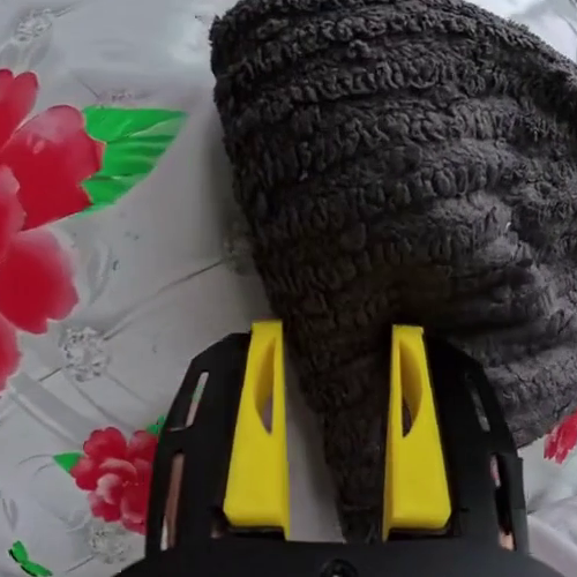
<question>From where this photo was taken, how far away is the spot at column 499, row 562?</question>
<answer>36 mm</answer>
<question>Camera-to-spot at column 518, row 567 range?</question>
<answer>34 mm</answer>
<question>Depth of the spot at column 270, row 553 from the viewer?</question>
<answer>46 mm</answer>
